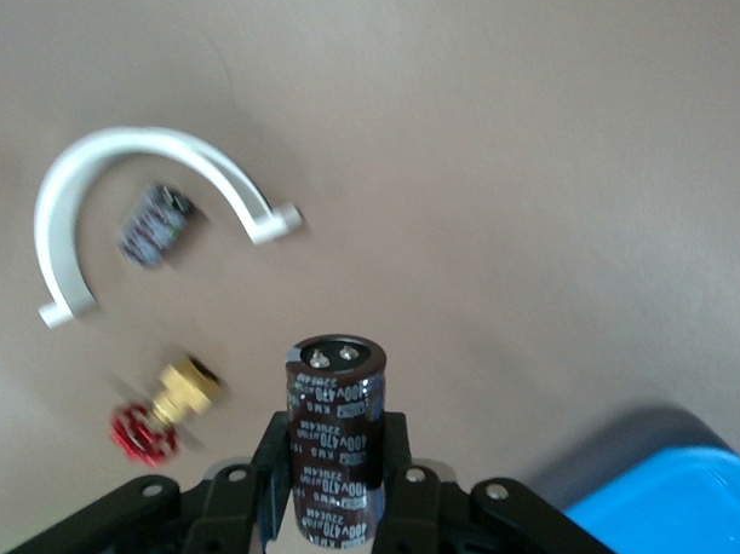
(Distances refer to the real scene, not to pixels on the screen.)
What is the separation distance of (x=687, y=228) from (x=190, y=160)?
28.5 cm

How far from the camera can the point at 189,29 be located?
0.891 ft

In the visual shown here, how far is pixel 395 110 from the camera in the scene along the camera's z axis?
26.8 centimetres

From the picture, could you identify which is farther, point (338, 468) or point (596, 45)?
point (596, 45)

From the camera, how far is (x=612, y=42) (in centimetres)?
24.1

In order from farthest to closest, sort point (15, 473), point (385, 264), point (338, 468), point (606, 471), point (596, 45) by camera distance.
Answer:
point (15, 473), point (606, 471), point (385, 264), point (596, 45), point (338, 468)

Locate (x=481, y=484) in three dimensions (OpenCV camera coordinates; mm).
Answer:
(27, 50, 113)

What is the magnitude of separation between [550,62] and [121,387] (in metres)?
0.369

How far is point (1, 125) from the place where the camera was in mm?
308

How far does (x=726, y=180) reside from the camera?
25.3cm

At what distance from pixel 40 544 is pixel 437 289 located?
237mm

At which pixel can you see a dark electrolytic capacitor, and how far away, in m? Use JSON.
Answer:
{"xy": [334, 442], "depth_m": 0.132}

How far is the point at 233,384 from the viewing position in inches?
13.52

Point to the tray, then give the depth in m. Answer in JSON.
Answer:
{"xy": [672, 503], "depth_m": 0.317}

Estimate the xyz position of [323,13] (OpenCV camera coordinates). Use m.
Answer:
(-0.025, -0.145, 0.258)

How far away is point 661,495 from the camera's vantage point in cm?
31.6

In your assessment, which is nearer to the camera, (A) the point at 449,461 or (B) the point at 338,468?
(B) the point at 338,468

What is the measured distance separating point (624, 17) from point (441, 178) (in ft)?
0.396

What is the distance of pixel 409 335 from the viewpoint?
0.310 metres
